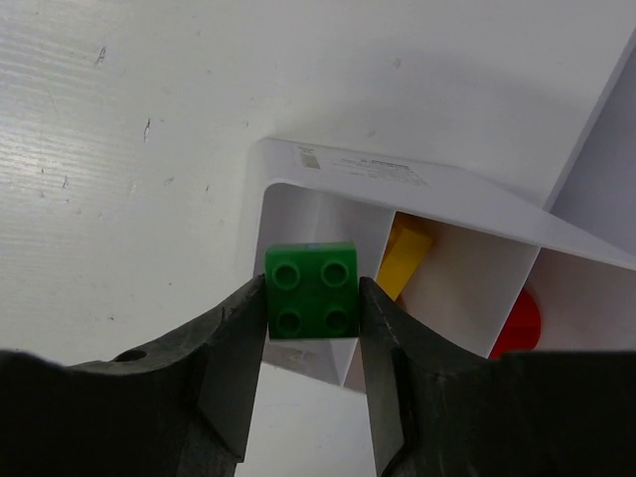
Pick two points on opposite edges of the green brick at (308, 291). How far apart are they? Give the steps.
Physical span ≈ 3.0 cm
Endpoints: (267, 293), (356, 289)
Span in the image = sqrt((356 - 267)^2 + (293 - 289)^2) = 89 px
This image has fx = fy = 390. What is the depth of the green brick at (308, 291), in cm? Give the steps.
Distance from the camera = focal length * physical span / span in the image = 390 * 3.0 / 89 = 13.1 cm
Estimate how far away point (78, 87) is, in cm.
18.2
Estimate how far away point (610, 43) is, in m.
0.238
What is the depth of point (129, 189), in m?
0.209
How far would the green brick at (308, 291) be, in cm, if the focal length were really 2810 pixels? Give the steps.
Distance from the camera = focal length * physical span / span in the image = 2810 * 3.0 / 89 = 94.7 cm
